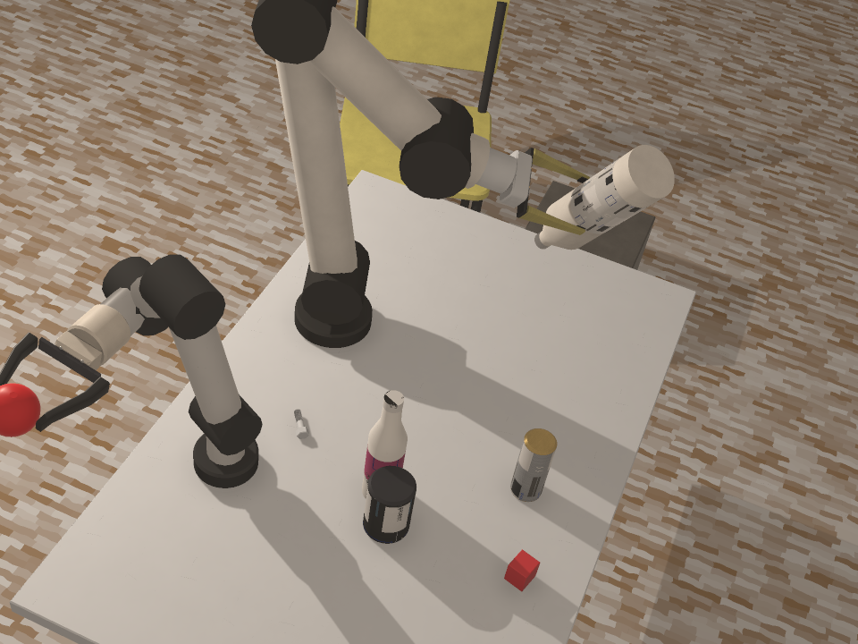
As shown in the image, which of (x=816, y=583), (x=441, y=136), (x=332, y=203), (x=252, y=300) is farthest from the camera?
(x=252, y=300)

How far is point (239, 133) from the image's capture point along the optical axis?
3.807 m

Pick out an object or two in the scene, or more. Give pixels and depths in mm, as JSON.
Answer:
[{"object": "bolt", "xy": [301, 428], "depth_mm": 1825}, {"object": "block", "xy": [522, 570], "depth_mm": 1658}]

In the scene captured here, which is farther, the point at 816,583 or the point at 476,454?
the point at 816,583

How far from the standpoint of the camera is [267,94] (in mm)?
3991

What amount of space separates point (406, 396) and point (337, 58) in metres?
0.624

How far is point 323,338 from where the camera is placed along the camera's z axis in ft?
6.450

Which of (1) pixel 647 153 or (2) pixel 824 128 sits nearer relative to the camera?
(1) pixel 647 153

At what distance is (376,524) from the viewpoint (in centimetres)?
167.6

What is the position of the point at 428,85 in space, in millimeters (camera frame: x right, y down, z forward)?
(-2, -898, 4158)

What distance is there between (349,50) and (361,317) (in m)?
0.568

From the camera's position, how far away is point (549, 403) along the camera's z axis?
195.5 centimetres

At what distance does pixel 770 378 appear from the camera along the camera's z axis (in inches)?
129.10

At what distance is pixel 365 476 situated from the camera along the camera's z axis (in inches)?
68.15

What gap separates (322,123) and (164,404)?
1464 millimetres

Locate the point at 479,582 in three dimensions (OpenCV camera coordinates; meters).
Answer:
(0.078, 0.400, 1.681)

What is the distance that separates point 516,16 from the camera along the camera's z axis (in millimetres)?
4600

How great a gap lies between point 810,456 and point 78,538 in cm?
214.8
